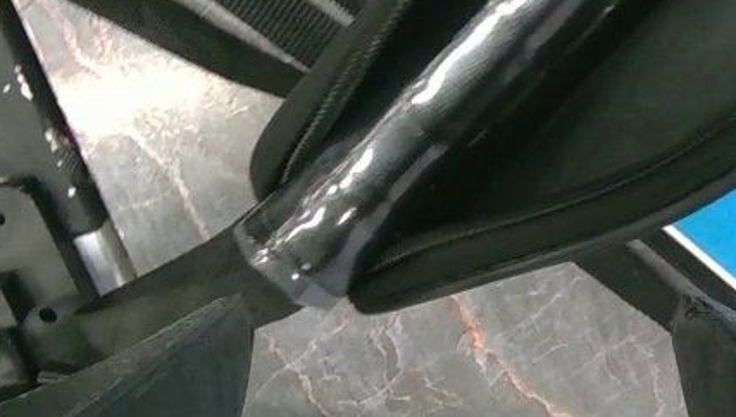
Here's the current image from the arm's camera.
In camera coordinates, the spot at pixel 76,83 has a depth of 10.5 inches.
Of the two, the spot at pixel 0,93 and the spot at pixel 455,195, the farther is the spot at pixel 0,93.
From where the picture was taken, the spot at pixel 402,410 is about 12.4 inches away.
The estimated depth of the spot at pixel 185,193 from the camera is 11.0 inches.
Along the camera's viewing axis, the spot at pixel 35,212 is 11.0 inches out.
